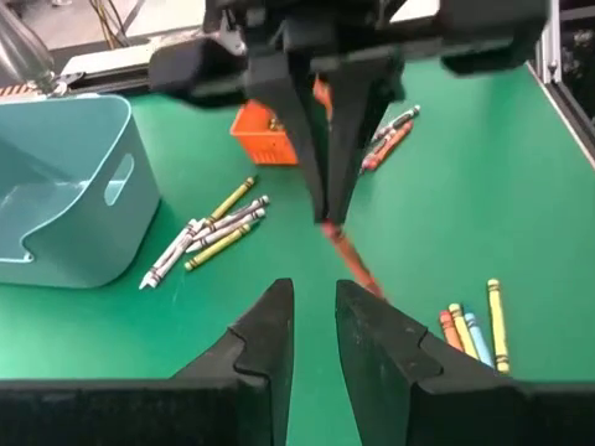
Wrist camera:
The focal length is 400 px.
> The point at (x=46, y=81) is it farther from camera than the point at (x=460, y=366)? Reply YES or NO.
YES
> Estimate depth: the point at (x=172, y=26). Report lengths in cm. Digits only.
271.6
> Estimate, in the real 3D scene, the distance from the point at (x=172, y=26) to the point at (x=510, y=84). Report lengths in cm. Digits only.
274.2
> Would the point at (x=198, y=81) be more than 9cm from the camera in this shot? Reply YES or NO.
YES
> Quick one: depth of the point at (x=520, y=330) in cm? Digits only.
31.9
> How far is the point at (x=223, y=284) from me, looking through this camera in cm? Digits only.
38.8
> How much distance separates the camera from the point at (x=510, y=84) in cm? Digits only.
50.8
